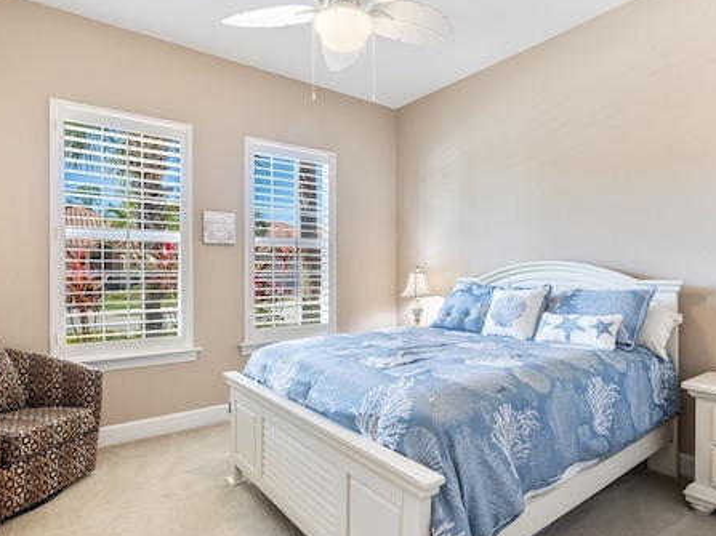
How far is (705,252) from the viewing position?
2596mm

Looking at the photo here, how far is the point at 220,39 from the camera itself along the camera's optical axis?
3.33 meters

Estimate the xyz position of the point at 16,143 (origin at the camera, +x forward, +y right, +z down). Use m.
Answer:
(2.84, -2.16, -0.79)

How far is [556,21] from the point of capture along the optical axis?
10.2 feet

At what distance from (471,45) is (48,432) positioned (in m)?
3.75

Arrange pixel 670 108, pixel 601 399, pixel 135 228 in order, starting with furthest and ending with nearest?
1. pixel 135 228
2. pixel 670 108
3. pixel 601 399

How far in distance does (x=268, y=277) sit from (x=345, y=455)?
7.99 feet

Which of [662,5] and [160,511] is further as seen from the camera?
[662,5]

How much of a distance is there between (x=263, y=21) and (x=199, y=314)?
2246 mm

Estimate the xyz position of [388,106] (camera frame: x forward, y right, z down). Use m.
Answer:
(4.70, 0.33, -1.72)

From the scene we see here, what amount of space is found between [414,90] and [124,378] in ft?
11.6

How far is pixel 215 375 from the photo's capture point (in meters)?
3.58

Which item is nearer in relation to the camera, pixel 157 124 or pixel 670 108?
pixel 670 108

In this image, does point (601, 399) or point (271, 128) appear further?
point (271, 128)

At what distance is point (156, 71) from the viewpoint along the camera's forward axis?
10.9 feet

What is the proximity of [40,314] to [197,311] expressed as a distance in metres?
1.00

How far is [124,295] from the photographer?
3191mm

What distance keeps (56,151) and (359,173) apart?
253 centimetres

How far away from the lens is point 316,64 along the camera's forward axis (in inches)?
146

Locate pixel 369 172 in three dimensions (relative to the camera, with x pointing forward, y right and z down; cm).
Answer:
(456, 12, -99)

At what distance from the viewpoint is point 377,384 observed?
5.69 ft

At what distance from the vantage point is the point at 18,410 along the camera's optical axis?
2559mm

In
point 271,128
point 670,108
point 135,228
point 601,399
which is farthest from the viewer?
point 271,128
